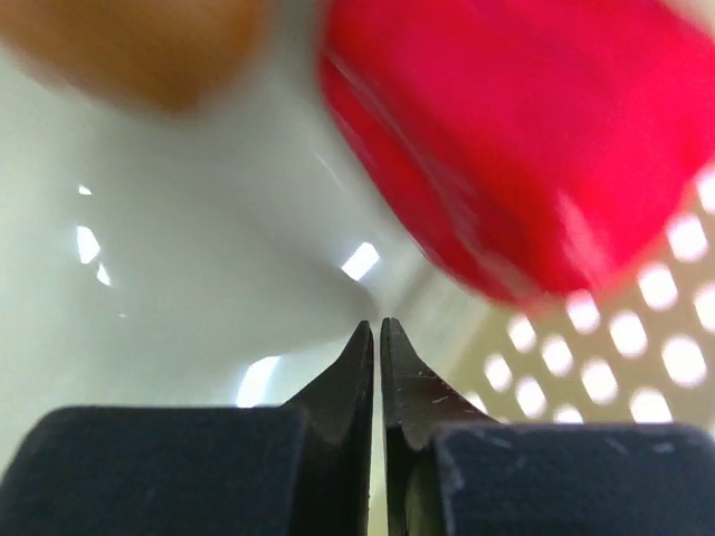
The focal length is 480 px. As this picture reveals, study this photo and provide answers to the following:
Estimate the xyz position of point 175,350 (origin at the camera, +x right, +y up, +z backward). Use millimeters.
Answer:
(-52, -24, -142)

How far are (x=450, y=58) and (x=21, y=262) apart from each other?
11.3cm

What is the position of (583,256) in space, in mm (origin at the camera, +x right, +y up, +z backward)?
(46, 2, -97)

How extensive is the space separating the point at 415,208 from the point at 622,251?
49mm

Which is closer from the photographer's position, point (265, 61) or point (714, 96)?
point (714, 96)

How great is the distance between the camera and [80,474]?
3.2 centimetres

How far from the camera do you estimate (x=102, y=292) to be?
13.0 centimetres

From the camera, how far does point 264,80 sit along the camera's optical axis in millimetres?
127

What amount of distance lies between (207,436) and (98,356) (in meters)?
0.119

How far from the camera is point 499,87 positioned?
0.094 m

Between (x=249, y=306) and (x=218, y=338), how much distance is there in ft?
0.043

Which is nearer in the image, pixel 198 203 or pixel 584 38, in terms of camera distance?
pixel 584 38

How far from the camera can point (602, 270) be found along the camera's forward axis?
0.098 meters

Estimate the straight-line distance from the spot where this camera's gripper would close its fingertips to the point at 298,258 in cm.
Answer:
3.3

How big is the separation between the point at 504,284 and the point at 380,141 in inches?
1.80

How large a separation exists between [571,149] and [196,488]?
0.090 metres

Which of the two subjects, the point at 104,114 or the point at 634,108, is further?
the point at 104,114

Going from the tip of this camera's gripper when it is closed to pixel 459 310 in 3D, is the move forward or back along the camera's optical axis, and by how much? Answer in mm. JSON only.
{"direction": "forward", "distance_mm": 22}

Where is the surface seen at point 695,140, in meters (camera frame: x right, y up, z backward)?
(0.071, 0.027, -0.098)

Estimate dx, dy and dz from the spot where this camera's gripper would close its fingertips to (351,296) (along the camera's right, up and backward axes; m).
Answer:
(-0.009, 0.010, -0.006)

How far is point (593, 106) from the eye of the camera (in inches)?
3.64

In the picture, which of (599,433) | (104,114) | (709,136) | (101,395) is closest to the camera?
(599,433)

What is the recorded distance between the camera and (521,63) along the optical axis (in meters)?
0.093

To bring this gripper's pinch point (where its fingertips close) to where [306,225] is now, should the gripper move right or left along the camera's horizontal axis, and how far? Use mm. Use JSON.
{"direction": "left", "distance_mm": 22}

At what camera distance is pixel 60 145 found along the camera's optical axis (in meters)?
0.117

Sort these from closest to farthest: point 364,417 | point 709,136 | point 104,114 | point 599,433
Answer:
point 599,433, point 364,417, point 709,136, point 104,114

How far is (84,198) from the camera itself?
12.2 centimetres
